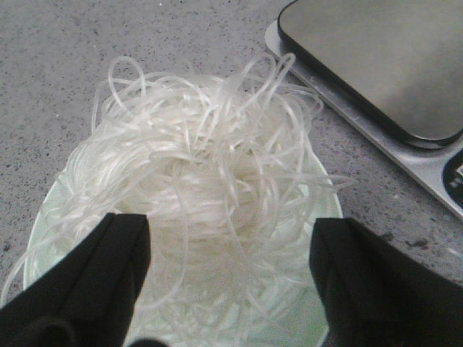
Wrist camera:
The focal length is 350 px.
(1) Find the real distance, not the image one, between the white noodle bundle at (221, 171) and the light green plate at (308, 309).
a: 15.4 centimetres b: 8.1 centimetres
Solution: b: 8.1 centimetres
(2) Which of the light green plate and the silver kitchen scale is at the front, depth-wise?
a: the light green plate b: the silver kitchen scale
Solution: a: the light green plate
